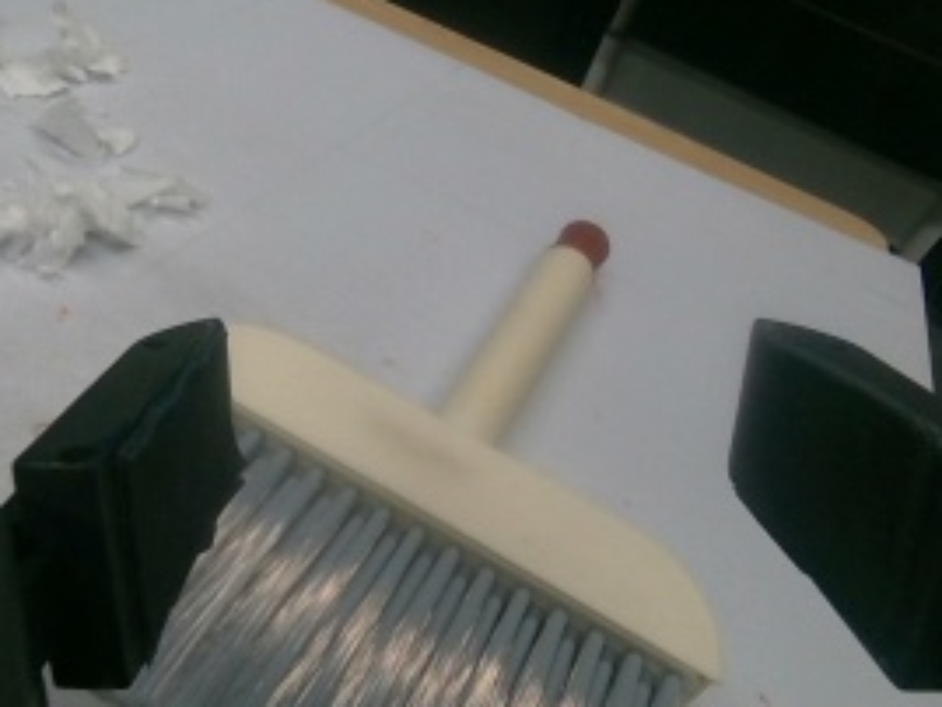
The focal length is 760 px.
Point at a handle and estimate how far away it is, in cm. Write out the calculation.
Position in the image: (502, 372)
Edge pixels: (504, 312), (553, 345)
Size in pixels = √((553 - 504)² + (345 - 312)²) = 59 px
Actual size ≈ 2.1 cm
Distance = focal length × actual size / size in pixels = 760 × 2.1 / 59 = 27.1 cm
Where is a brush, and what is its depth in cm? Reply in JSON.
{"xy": [432, 617], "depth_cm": 17.3}
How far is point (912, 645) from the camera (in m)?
0.07
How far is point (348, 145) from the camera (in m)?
0.35
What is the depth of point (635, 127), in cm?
50.9
